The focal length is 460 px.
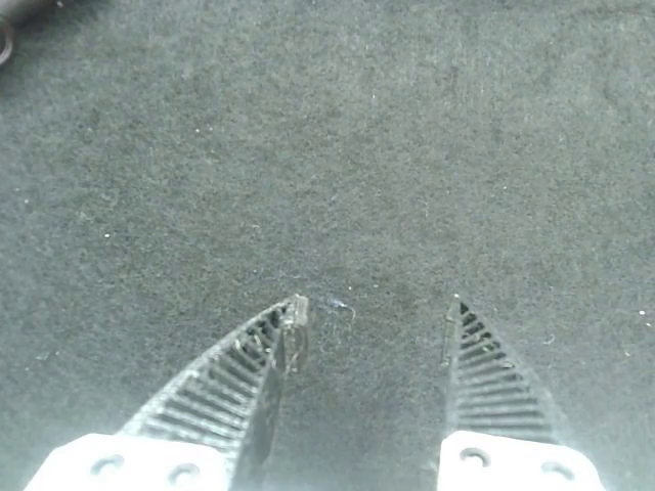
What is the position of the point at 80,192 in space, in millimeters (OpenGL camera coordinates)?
(-93, 19, -167)

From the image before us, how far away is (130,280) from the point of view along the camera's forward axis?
164 mm

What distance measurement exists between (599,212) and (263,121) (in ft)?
0.42

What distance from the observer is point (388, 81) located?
0.18m

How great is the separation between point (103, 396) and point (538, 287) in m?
0.16

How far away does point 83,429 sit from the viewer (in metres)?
0.16

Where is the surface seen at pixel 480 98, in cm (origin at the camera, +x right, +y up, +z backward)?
(5.4, 5.6, -17.6)

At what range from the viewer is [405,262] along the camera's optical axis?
169mm

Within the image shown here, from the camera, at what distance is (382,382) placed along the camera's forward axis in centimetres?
16.4

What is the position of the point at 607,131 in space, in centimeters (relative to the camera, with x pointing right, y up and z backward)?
(10.2, 4.3, -17.6)

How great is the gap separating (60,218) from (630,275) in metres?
0.21

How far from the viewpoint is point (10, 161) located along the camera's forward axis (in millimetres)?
168

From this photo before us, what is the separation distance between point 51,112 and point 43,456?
0.399 ft

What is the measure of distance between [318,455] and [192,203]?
3.93 inches

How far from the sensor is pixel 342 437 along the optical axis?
0.16 metres

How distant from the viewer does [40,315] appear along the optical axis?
0.16 metres

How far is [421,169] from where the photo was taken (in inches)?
6.80

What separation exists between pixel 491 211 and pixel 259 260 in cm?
8.8
